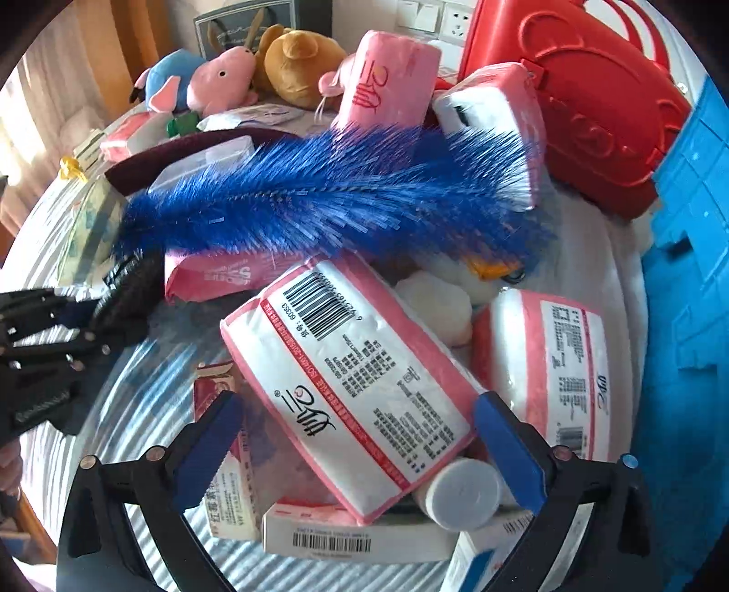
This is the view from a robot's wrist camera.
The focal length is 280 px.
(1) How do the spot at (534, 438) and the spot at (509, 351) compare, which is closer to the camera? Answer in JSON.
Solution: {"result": "spot at (534, 438)"}
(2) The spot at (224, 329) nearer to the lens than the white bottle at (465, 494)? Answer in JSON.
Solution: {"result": false}
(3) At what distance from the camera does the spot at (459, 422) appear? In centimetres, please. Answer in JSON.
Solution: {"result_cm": 10.0}
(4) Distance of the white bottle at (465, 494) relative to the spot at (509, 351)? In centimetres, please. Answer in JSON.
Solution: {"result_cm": 6.9}
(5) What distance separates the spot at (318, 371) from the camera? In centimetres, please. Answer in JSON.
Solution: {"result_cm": 10.5}
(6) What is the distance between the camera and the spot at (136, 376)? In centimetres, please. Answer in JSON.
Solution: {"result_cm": 14.6}
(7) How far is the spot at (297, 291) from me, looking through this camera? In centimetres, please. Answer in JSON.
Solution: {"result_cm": 11.8}
